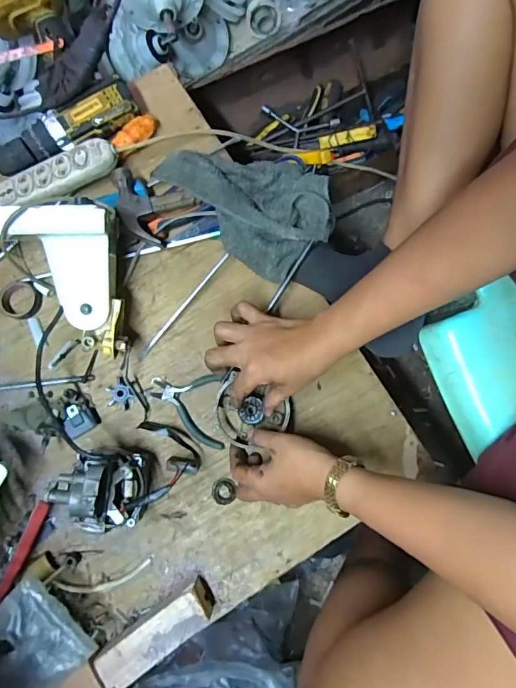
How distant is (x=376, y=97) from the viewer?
2.759 ft

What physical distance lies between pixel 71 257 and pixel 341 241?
0.543 metres

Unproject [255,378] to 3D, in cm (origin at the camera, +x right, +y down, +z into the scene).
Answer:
(-0.2, 3.2, 46.0)

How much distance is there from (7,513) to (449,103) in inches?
24.94

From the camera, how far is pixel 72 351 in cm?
55.7

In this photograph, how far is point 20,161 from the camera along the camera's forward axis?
546mm

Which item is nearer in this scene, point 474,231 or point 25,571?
point 474,231

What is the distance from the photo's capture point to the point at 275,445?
1.537 ft

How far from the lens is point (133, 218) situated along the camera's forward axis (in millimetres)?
535

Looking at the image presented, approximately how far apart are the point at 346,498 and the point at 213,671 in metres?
0.296

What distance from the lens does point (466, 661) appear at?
34.0 centimetres

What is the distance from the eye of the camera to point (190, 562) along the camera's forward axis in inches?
20.82

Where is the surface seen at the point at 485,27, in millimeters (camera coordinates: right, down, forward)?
(188, -264, 353)

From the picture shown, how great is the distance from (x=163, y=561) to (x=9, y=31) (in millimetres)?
662

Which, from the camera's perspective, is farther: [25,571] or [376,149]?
[376,149]

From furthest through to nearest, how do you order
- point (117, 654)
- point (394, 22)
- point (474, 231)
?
point (394, 22)
point (117, 654)
point (474, 231)

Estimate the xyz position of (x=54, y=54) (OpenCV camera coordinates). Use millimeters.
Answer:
(-244, -351, 518)

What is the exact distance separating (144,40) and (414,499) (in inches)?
27.99

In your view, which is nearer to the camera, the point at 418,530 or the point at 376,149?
the point at 418,530

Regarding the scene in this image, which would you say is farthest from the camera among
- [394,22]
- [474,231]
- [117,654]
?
[394,22]

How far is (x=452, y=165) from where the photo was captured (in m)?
0.408

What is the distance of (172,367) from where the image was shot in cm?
55.6

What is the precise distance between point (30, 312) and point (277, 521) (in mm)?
393
